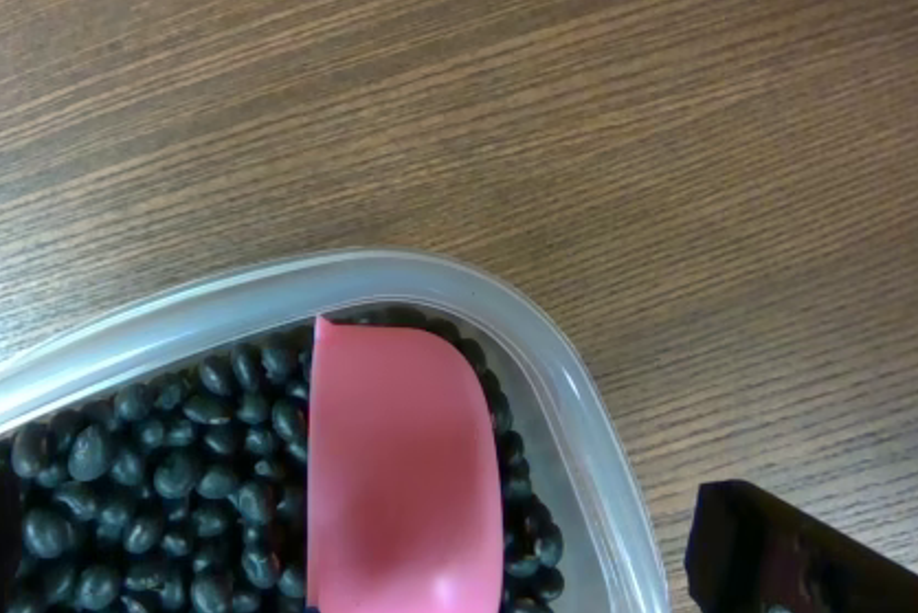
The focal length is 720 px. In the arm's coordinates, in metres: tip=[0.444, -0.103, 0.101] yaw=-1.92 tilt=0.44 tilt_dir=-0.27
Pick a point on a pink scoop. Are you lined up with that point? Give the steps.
Pink scoop: at (405, 552)
Where the gripper would land: (373, 441)
Error right in the picture ≈ 0.006 m
Error up in the picture ≈ -0.019 m
Picture right, in the arm's axes = (cos(yaw), sin(yaw)) = (cos(-1.92), sin(-1.92)) = (-0.342, -0.940)
Picture up, in the arm's axes = (-sin(yaw), cos(yaw)) = (0.940, -0.342)
Move = error right × picture right + error up × picture up = 0.006 × (-0.342, -0.940) + (-0.019) × (0.940, -0.342) = (-0.020, 0.001) m
New position = tip + move = (0.444, -0.103) + (-0.020, 0.001) = (0.424, -0.102) m
Distance to move = √((-0.020)² + 0.001²) = 0.02002 m
Lined up (within 0.02 m)? 0.02002 ≥ 0.02, so no
